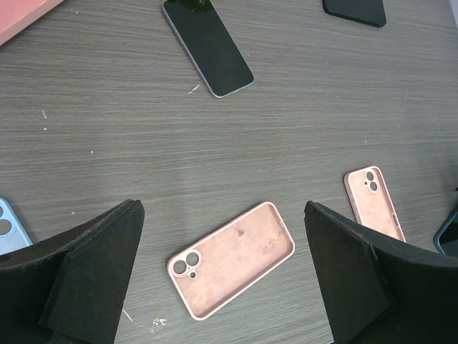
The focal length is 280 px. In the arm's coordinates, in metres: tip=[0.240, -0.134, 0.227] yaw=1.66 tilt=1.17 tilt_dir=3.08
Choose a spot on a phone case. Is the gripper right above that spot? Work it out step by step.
Phone case: at (239, 254)
Going straight down, the gripper lands at: (164, 230)
Offset right in the picture ≈ 0.097 m
Offset up in the picture ≈ -0.028 m
Picture right, in the arm's axes = (cos(yaw), sin(yaw)) = (cos(1.66), sin(1.66)) = (-0.089, 0.996)
Picture up, in the arm's axes = (-sin(yaw), cos(yaw)) = (-0.996, -0.089)
Move = offset right * picture right + offset up * picture up = 0.097 * (-0.089, 0.996) + (-0.028) * (-0.996, -0.089) = (0.019, 0.099) m
Target = tip + move = (0.240, -0.134) + (0.019, 0.099) = (0.259, -0.035) m
Length of the move = sqrt(0.019^2 + 0.099^2) = 0.101 m
Lined up (within 0.02 m)? 0.101 >= 0.02, so no
